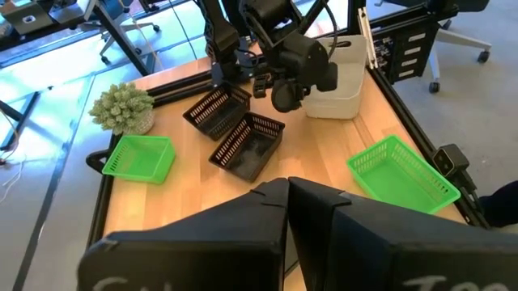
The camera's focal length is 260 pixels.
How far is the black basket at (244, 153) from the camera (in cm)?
62.2
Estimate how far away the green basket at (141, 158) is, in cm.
67.3
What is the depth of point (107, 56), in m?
2.66
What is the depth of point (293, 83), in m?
0.52
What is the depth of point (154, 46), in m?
2.68
